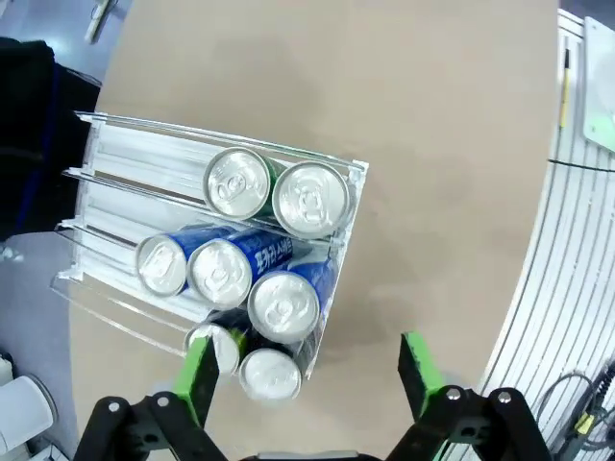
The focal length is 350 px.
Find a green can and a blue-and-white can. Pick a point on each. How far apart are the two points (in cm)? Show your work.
Green can: pixel (240, 178), depth ≈ 23.7 cm
Blue-and-white can: pixel (225, 268), depth ≈ 24.5 cm
Difference across the image ≈ 6.5 cm
Depth difference = 24.5 − 23.7 = 0.8 cm
Total distance = √(difference across the image² + depth difference²) = √(6.5² + 0.8²) = 6.5 cm
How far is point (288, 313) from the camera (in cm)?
24.0
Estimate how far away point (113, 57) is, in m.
0.40
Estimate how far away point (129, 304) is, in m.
0.42
